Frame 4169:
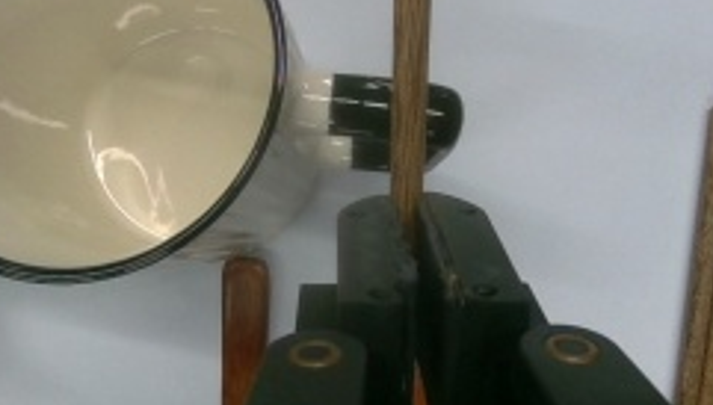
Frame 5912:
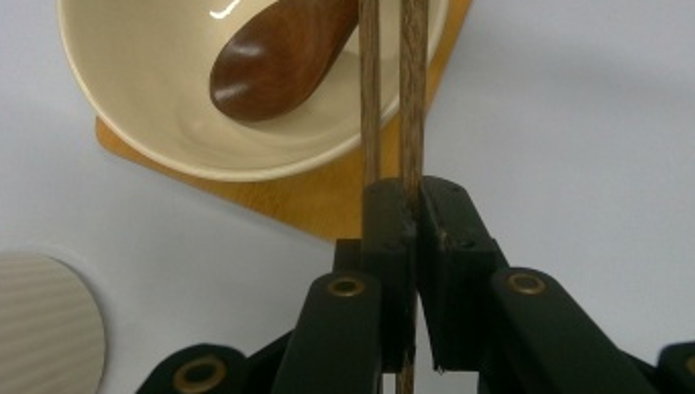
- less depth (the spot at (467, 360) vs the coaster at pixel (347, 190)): the spot at (467, 360)
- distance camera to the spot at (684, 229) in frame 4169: 0.215 m
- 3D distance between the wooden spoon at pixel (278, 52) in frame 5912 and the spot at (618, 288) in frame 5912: 0.166 m
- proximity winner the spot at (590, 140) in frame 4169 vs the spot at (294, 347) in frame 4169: the spot at (294, 347) in frame 4169
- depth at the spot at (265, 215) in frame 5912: 0.197 m
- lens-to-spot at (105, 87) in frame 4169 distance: 0.216 m
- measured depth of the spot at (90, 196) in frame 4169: 0.214 m
